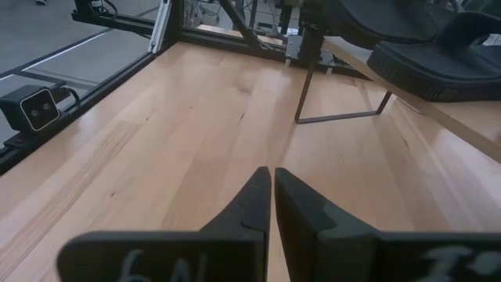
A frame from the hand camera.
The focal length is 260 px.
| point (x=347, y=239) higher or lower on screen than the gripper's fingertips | lower |
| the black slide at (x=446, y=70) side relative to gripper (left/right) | right |
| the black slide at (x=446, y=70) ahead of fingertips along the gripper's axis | 12.8 centimetres |
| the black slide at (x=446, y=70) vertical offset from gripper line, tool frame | up 3.7 centimetres |
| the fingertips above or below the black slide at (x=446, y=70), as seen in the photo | below |
